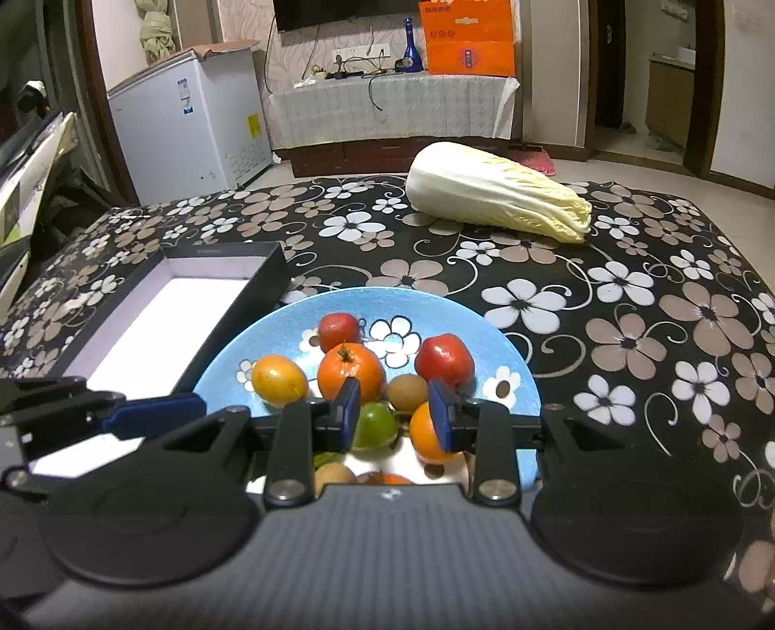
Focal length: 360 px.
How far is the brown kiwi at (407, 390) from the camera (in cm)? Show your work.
True span ≈ 2.3 cm
Opposite edges: (392, 404), (422, 378)
Span in the image = √((422 - 392)² + (404 - 378)²) = 40 px
Distance = focal length × true span / span in the image = 360 × 2.3 / 40 = 20.7 cm
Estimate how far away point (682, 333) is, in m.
0.23
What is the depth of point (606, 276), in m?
0.30
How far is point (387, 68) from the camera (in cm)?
175.9
